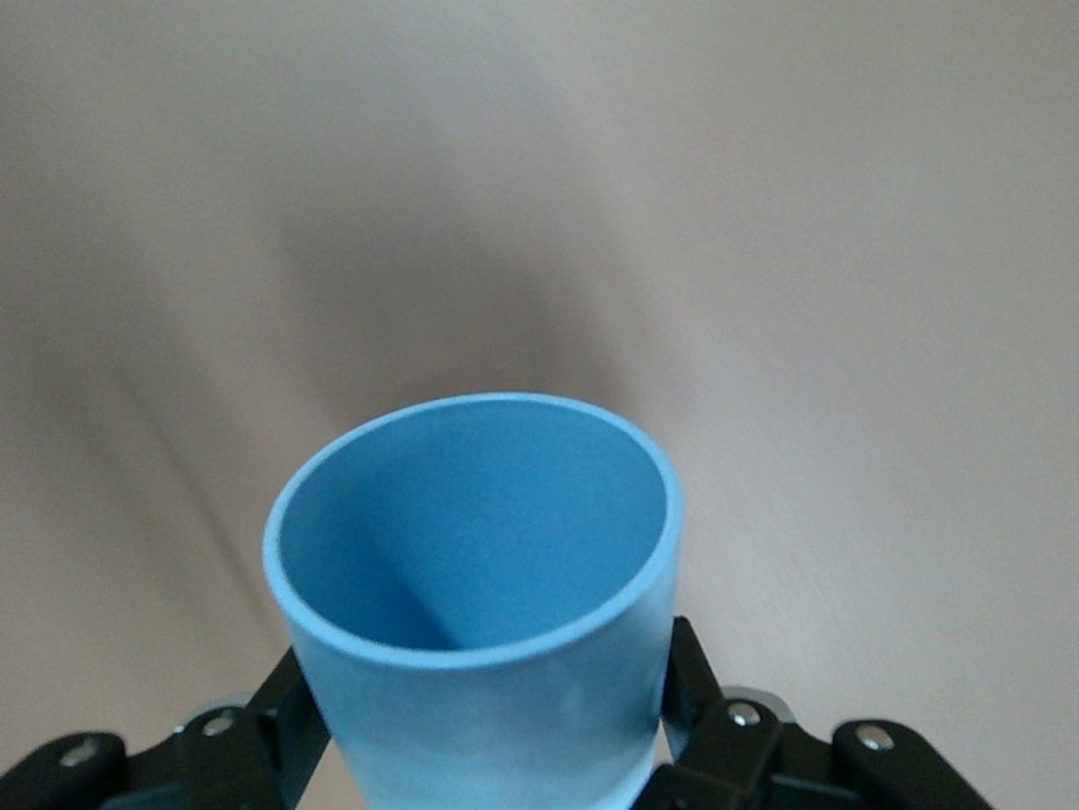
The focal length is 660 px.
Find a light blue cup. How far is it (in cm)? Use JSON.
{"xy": [469, 557], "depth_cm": 16.9}
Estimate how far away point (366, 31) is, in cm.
25.3
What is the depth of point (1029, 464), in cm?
24.0
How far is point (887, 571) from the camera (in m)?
0.25
